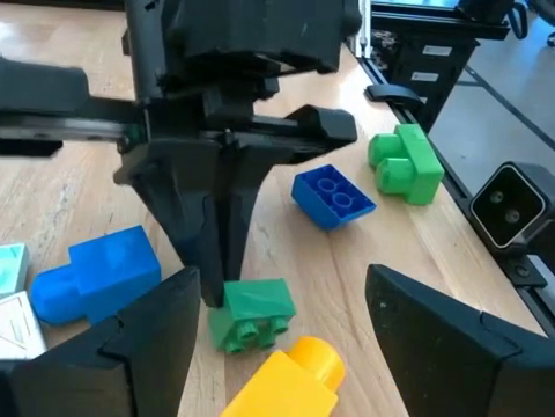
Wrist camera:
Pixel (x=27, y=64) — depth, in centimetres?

11.2

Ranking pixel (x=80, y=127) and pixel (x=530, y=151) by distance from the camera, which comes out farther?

pixel (x=530, y=151)

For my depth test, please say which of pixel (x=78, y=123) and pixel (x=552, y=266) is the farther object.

pixel (x=552, y=266)

